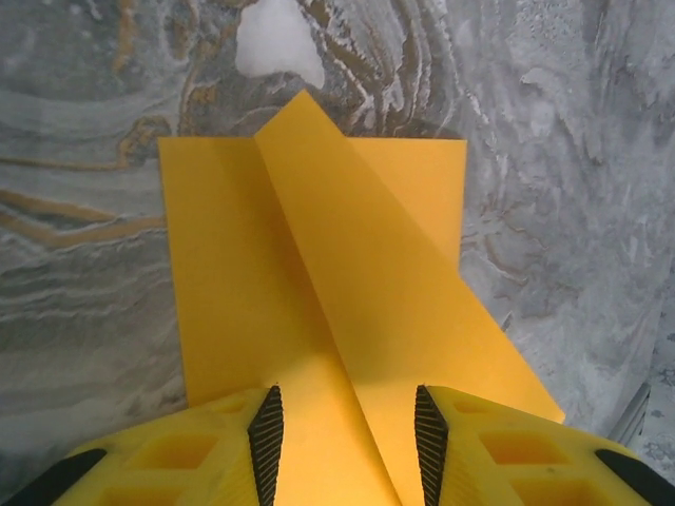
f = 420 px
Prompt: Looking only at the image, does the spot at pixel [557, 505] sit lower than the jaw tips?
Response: yes

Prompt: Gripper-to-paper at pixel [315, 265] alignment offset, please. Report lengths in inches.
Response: 0.3 in to the left, 1.1 in up

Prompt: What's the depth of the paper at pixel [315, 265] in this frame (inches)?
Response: about 3.9 in

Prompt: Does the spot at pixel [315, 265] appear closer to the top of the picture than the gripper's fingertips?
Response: yes

